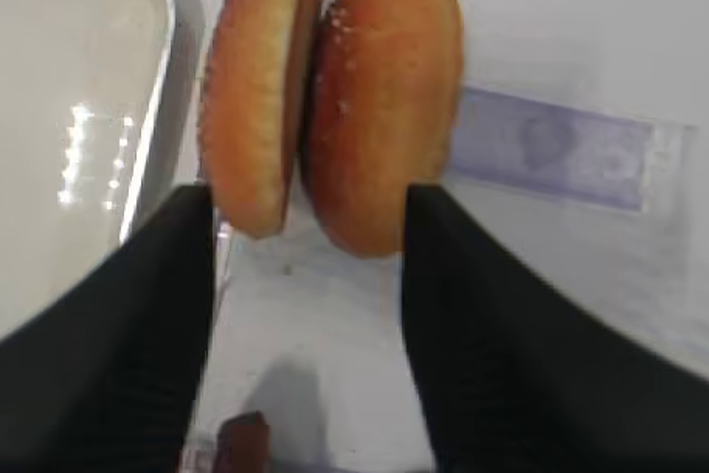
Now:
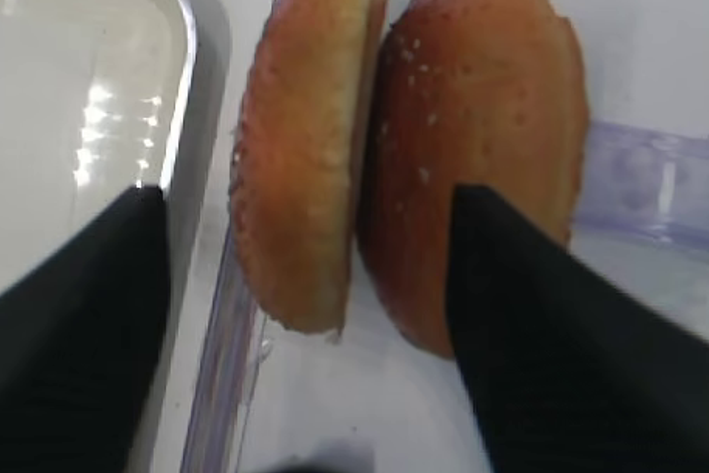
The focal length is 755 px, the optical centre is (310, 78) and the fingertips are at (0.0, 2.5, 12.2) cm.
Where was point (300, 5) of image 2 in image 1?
out of view
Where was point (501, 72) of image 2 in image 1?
[400, 29]
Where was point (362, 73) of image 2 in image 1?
[295, 24]
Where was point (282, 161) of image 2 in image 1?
[233, 88]
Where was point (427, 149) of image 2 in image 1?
[346, 87]
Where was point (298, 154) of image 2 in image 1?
[246, 82]
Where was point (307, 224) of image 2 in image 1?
[252, 133]
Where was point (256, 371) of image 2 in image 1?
[221, 298]
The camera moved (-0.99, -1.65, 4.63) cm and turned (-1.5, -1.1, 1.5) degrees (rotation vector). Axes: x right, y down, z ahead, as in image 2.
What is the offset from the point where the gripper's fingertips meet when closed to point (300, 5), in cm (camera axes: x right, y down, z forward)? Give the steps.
Same point in image 1: out of view, so can't triangulate
Depth ≈ 15.1 cm
Right of the camera = (x - centre x) · depth / focal length = (300 - 310) · 15.1 / 755 = -0.2 cm
Down from the camera = (y - centre y) · depth / focal length = (5 - 78) · 15.1 / 755 = -1.5 cm
Offset = (right, down, depth) - fingertips = (-0.2, -1.5, 15.1) - (0.0, 2.5, 12.2) = (-0.2, -4.0, 2.9) cm
If I closed now, would that point be between the fingertips? no
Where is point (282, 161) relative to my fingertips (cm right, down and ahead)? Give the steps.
Same point in image 1: (233, 88)
Lens distortion: small
Without the rotation = (233, 88) rotated by (1.5, 1.1, -1.5) degrees = (248, 70)
Shift in y = 70 - 161 = -91 px
Pixels from centre = 70 - 78 = -8 px
Depth = (focal length · move down - pixels from centre · move ahead) / shift = (755 · (-1.65) - (-8) · 4.63) / (-91) = (-1245.75 - (-37.04)) / (-91) = -1208.71 / (-91) = 13.3 cm
Right of the camera = (x - centre x) · depth / focal length = (282 - 310) · 13.3 / 755 = -0.5 cm
Down from the camera = (y - centre y) · depth / focal length = (161 - 78) · 13.3 / 755 = 1.5 cm
Offset = (right, down, depth) - fingertips = (-0.5, 1.5, 13.3) - (0.0, 2.5, 12.2) = (-0.5, -1.0, 1.1) cm
If I closed now, would that point be between the fingertips? maybe
